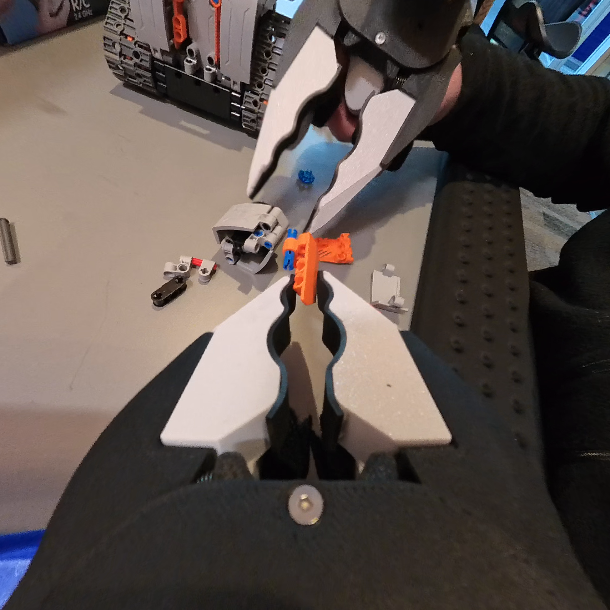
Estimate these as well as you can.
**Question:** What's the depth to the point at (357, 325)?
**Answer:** Roughly 97 millimetres from the viewpoint.

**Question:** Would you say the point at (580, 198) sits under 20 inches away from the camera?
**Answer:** Yes.

